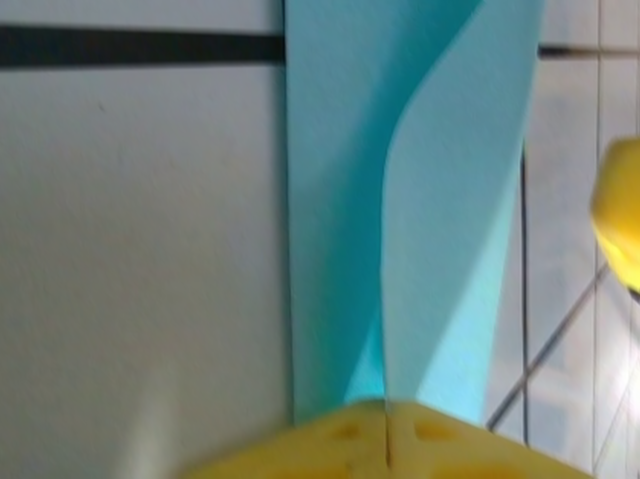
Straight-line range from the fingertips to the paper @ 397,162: 45 millimeters.
